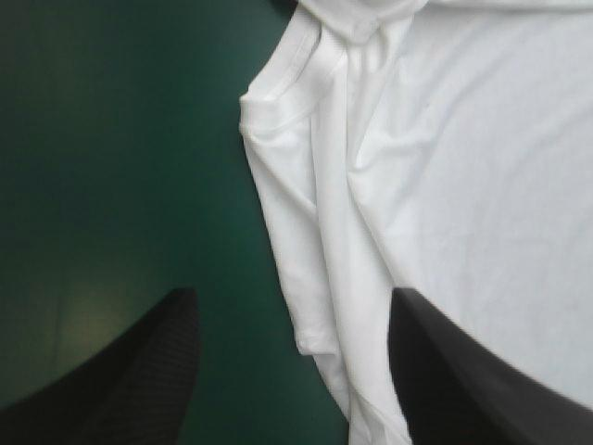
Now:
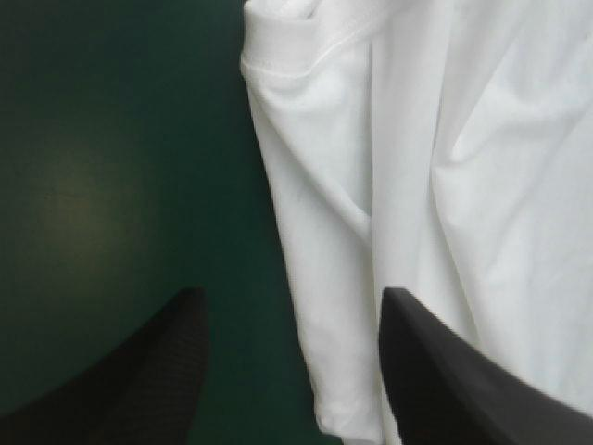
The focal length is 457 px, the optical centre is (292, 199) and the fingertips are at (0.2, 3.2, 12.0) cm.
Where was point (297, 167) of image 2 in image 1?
[273, 180]
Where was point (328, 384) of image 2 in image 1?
[301, 316]
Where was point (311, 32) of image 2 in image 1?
[275, 108]
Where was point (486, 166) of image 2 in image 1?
[377, 171]
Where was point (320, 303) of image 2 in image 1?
[293, 262]
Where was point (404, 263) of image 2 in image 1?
[339, 230]
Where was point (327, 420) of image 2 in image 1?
[303, 342]
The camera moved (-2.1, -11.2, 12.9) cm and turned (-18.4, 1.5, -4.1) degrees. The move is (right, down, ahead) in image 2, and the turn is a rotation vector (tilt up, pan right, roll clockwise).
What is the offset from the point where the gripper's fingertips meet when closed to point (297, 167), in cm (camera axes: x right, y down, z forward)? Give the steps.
Match in image 1: (273, 180)
Lens distortion: small
With the camera's turn undone = (273, 180) rotated by (18.4, -1.5, 4.1) degrees = (266, 24)
Disparity in y = 24 − 167 = -143 px
Pixels from centre = 24 − 199 = -175 px
Depth = (focal length × move down − pixels from centre × move ahead) / disparity = (457 × (-11.2) − (-175) × 12.9) / (-143) = (-5118.4 − (-2257.5)) / (-143) = -2860.9 / (-143) = 20.0 cm
Right of the camera = (x − centre x) × depth / focal length = (297 − 292) × 20.0 / 457 = 0.2 cm
Down from the camera = (y − centre y) × depth / focal length = (167 − 199) × 20.0 / 457 = -1.4 cm
Offset = (right, down, depth) − fingertips = (0.2, -1.4, 20.0) − (0.2, 3.2, 12.0) = (0.0, -4.6, 8.0) cm
Between the fingers? no
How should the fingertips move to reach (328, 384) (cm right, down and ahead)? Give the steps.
Match in image 1: (301, 316)
Lens distortion: small
With the camera's turn undone = (301, 316) rotated by (18.4, -1.5, 4.1) degrees = (286, 167)
Disparity in y = 167 − 384 = -217 px
Pixels from centre = 167 − 199 = -32 px
Depth = (focal length × move down − pixels from centre × move ahead) / disparity = (457 × (-11.2) − (-32) × 12.9) / (-217) = (-5118.4 − (-412.8)) / (-217) = -4705.6 / (-217) = 21.7 cm
Right of the camera = (x − centre x) × depth / focal length = (328 − 292) × 21.7 / 457 = 1.7 cm
Down from the camera = (y − centre y) × depth / focal length = (384 − 199) × 21.7 / 457 = 8.8 cm
Offset = (right, down, depth) − fingertips = (1.7, 8.8, 21.7) − (0.2, 3.2, 12.0) = (1.5, 5.6, 9.7) cm
Between the fingers? no
